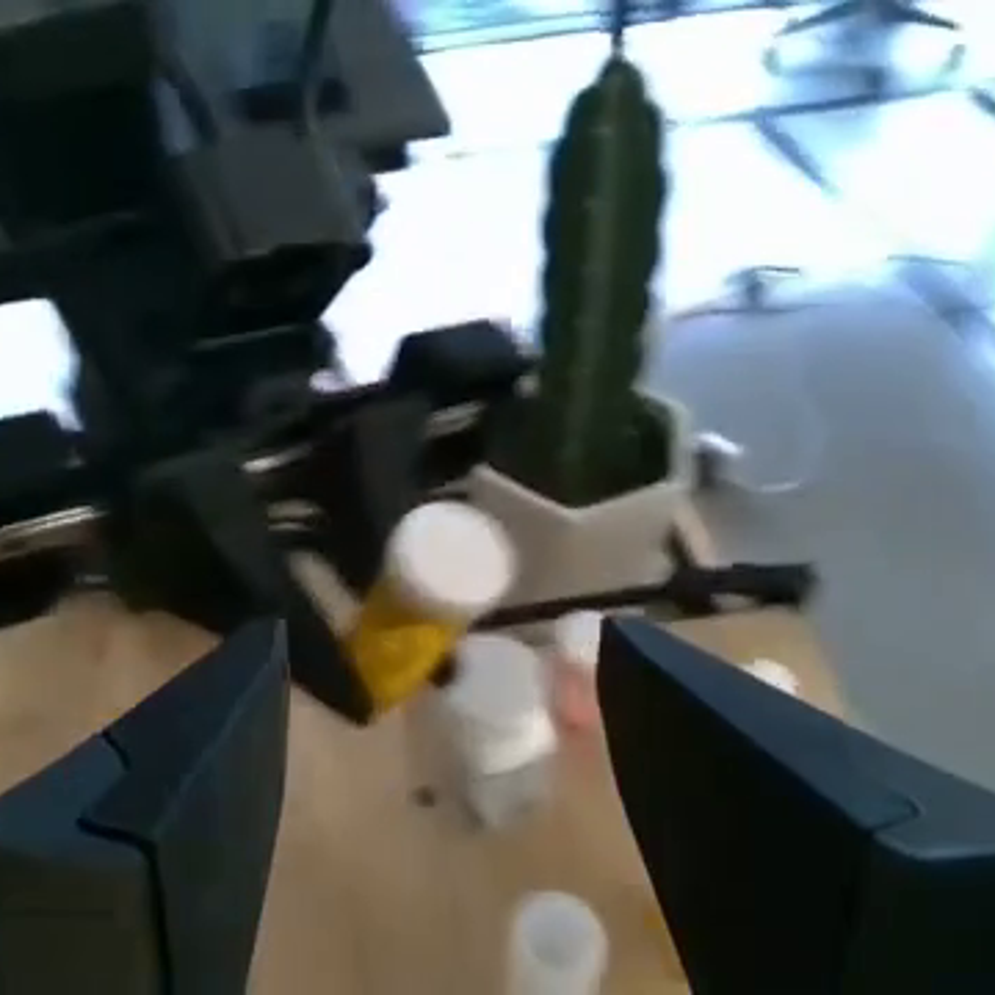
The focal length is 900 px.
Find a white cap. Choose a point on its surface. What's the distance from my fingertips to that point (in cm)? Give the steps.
Where the fingertips would meet: at (458, 651), depth ≈ 10.9 cm
White cap: at (451, 554), depth ≈ 23.2 cm
Forward = object depth - fingertip depth = 23.2 - 10.9 = 12.3 cm
Right of the fingertips ≈ 1.0 cm
Down from the fingertips ≈ -0.4 cm
Straight-line distance = √(forward² + right² + down²) = √(12.3² + 1.0² + (-0.4)²) = 12.3 cm
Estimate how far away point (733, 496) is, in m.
1.813
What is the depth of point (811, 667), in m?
0.427
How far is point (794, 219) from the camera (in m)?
2.479
